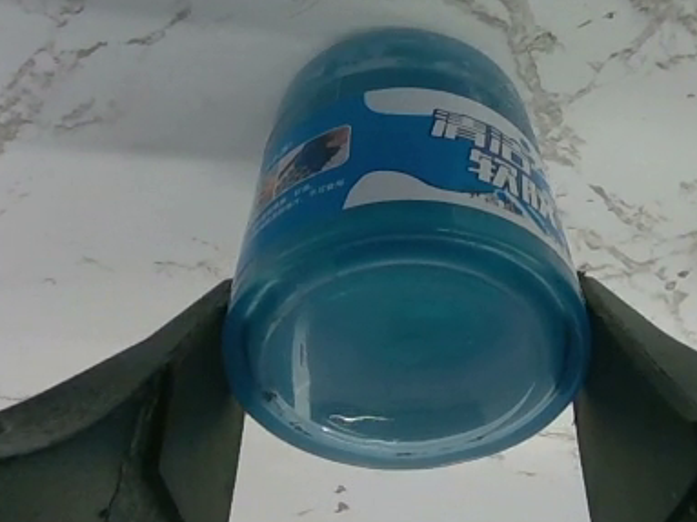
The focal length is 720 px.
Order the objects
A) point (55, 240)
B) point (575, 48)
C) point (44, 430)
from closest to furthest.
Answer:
point (44, 430) → point (575, 48) → point (55, 240)

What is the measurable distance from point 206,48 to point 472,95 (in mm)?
66

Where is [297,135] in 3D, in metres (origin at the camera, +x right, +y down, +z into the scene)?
(-0.009, -0.024, 0.135)

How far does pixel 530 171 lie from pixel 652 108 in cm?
6.2

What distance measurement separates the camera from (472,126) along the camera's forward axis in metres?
0.126

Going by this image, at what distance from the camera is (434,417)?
13.1 cm

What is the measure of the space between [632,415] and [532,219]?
3.5 centimetres

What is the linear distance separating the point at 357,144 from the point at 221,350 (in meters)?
0.041

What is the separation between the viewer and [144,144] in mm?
184

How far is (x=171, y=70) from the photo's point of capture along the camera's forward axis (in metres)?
0.169

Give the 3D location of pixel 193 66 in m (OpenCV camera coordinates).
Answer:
(-0.036, -0.046, 0.168)

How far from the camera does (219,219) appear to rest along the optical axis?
0.199 meters

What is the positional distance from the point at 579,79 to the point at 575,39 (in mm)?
11

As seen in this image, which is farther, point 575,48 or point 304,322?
point 575,48

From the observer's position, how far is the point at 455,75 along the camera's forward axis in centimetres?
14.0

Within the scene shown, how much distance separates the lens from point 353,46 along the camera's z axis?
6.09 inches

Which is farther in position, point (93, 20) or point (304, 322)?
point (93, 20)

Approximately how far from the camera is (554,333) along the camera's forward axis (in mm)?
117

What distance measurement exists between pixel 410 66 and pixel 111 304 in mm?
129

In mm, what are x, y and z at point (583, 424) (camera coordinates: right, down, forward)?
(43, 30, 129)

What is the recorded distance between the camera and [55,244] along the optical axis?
208 mm

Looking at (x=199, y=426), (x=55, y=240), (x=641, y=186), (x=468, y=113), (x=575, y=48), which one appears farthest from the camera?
(x=55, y=240)
